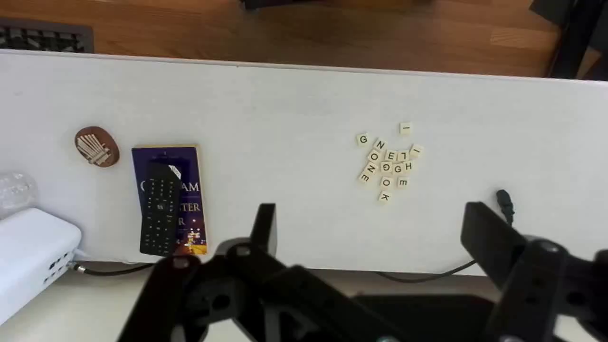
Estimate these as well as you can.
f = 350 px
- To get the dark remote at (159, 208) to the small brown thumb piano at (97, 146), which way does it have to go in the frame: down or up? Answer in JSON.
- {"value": "up"}
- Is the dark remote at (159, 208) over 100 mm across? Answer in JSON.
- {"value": false}
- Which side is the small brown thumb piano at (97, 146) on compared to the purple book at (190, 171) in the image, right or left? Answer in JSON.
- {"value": "left"}
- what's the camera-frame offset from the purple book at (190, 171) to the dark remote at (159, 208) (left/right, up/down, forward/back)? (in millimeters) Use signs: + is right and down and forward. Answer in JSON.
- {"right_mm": -50, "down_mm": 61, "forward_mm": -2}
